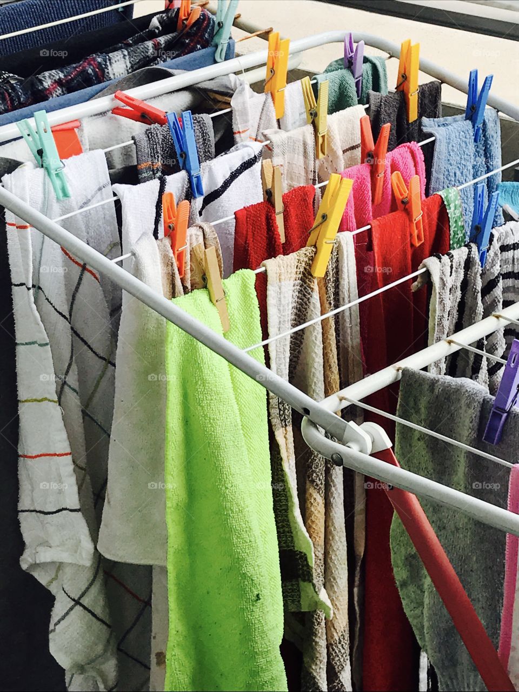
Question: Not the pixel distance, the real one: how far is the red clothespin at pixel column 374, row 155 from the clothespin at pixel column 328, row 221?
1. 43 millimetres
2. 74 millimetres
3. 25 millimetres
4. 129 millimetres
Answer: 4

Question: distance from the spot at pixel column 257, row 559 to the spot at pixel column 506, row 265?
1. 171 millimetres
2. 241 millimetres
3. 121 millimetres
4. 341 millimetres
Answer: 4

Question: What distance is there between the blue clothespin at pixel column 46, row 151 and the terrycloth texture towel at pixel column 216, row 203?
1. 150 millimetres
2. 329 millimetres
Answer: 1

